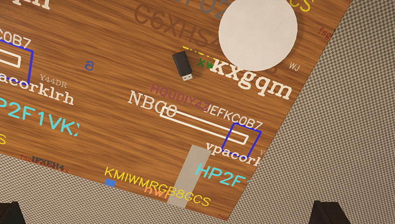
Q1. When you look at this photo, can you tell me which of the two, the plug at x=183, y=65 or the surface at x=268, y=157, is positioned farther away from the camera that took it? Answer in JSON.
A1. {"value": "surface at x=268, y=157"}

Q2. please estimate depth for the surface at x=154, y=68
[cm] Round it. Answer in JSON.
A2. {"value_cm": 36}

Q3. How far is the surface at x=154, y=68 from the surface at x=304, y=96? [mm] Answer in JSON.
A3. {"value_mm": 867}

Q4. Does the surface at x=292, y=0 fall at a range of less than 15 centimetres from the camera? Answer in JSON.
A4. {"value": false}

